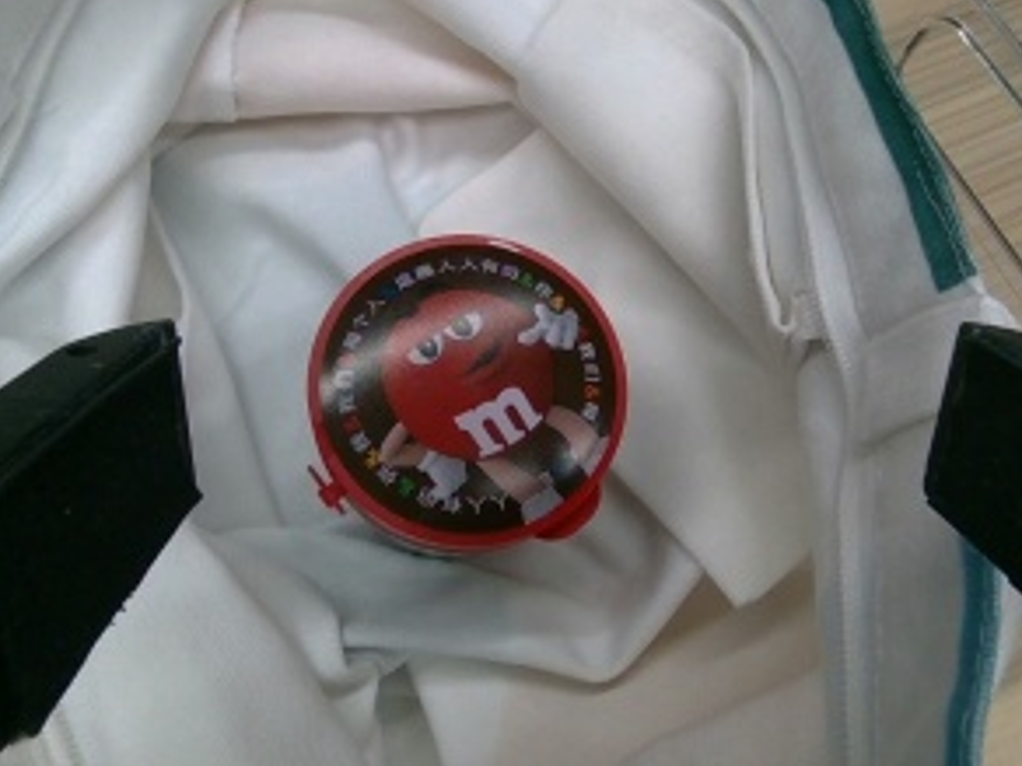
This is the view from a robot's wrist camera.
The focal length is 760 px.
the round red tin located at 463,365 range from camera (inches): 5.9
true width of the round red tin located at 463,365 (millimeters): 63
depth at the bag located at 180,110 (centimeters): 23.2
